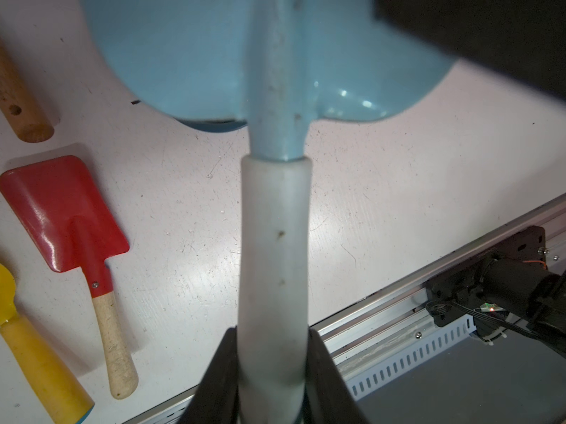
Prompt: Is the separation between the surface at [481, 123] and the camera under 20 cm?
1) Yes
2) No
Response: 2)

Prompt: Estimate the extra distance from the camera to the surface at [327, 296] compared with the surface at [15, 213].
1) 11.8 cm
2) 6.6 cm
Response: 1)

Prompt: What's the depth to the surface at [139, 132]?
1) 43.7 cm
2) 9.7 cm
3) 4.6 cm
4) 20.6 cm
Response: 4)

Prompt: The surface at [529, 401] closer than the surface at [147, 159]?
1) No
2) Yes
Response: 1)

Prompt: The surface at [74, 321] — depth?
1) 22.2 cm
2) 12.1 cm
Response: 1)

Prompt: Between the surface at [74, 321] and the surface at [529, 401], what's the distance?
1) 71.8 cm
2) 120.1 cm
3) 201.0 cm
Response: 1)

